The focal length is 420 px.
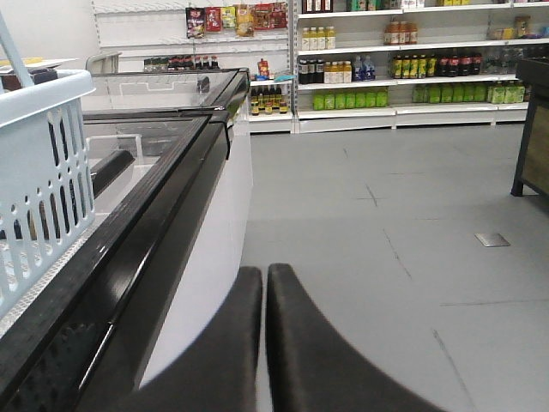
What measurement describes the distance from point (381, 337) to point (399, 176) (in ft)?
5.058

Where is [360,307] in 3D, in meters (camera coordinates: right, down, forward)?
(0.355, 0.447, 1.573)

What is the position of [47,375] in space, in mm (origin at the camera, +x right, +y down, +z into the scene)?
(-125, 109, 246)

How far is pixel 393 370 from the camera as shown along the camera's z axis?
130.3cm

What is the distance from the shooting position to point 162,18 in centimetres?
390.5

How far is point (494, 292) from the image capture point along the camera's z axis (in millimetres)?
1619

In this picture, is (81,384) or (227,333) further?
(81,384)

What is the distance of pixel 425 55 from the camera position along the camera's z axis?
3849 millimetres

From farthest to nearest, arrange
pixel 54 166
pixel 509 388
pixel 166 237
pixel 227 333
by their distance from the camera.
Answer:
pixel 509 388, pixel 166 237, pixel 54 166, pixel 227 333

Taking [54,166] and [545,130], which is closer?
[54,166]

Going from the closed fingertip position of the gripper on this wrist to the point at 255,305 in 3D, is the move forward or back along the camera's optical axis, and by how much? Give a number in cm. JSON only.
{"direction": "back", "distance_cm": 2.9}

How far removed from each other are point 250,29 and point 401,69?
1417 mm

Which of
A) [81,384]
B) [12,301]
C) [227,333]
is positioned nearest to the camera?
[227,333]

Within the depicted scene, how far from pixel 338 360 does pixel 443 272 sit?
1859mm

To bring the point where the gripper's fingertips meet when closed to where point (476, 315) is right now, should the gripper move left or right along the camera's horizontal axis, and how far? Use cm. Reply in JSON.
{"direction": "right", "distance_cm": 74.6}

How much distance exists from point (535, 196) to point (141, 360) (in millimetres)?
2599

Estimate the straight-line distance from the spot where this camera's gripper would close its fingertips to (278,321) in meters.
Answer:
0.034

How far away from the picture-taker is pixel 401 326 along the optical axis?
147.4 cm

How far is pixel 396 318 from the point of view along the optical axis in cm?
151.3

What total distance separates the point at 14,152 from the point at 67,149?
0.078 metres

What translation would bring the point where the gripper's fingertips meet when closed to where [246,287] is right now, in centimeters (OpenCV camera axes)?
(-0.5, -0.6, -2.0)

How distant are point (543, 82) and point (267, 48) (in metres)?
2.492

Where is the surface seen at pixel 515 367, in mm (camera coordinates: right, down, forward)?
(757, 545, 1283)

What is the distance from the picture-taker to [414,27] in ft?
12.368

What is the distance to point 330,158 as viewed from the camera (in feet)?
10.449

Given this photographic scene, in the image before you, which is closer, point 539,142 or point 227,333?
point 227,333

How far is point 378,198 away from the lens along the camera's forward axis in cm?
246.5
